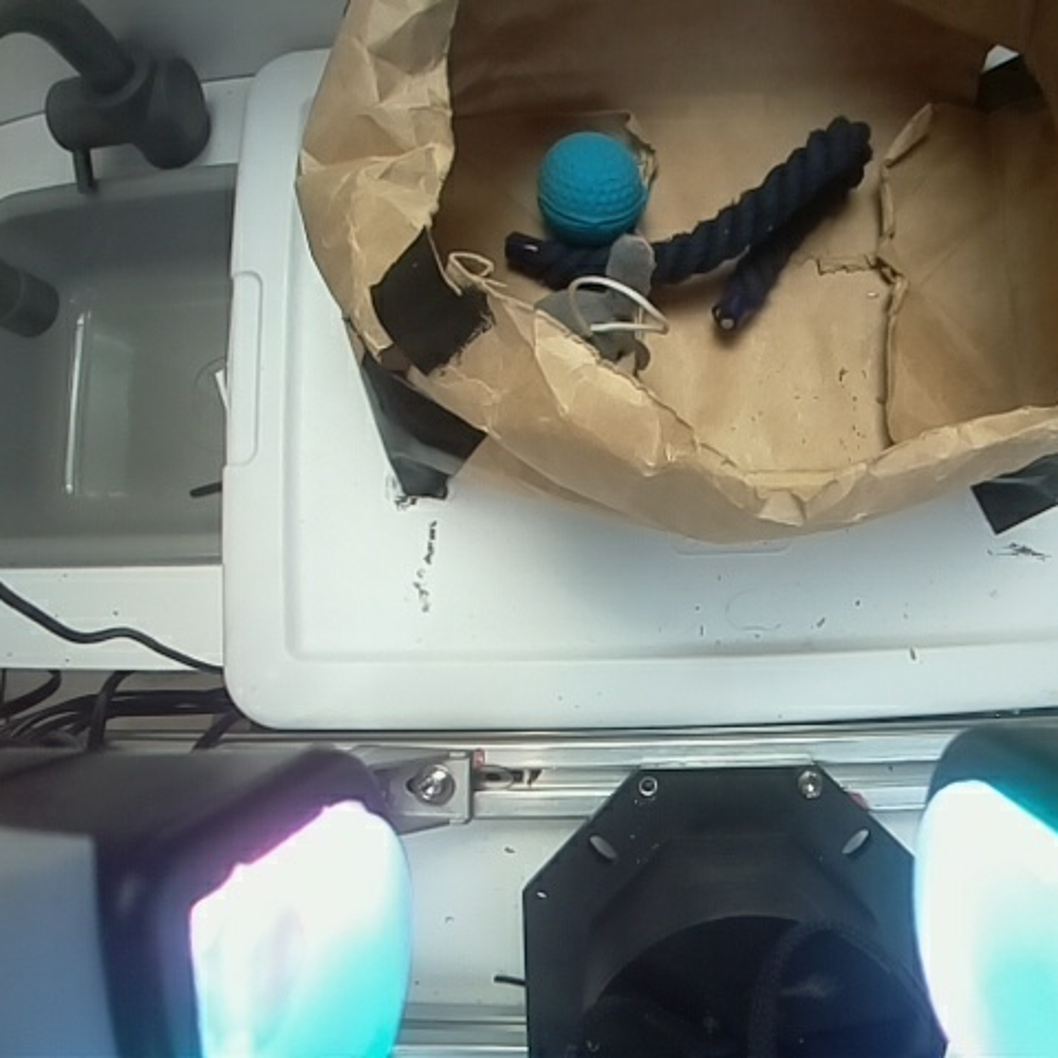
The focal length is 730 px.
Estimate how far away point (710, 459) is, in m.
0.167
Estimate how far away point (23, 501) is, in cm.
33.7
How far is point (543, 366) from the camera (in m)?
0.173
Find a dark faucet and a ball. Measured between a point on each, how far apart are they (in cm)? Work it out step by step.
Dark faucet: pixel (128, 98), depth ~ 28.5 cm
Ball: pixel (589, 177), depth ~ 26.6 cm
Difference across the image ~ 20.6 cm
Depth difference = 28.5 - 26.6 = 1.9 cm
Distance = sqrt(difference across the image**2 + depth difference**2) = sqrt(20.6**2 + 1.9**2) = 20.7 cm
